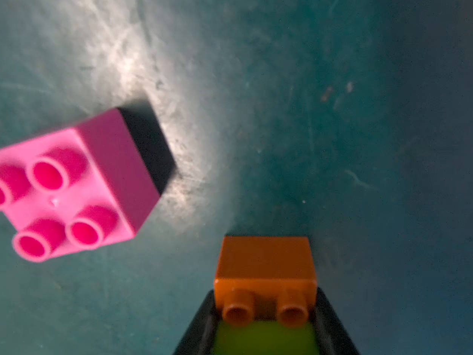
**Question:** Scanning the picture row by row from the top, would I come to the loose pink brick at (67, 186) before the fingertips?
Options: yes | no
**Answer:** yes

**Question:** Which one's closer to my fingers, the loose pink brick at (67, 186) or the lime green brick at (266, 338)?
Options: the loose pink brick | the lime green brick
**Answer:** the lime green brick

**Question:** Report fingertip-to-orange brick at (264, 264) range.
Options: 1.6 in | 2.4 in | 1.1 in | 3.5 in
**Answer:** 1.1 in

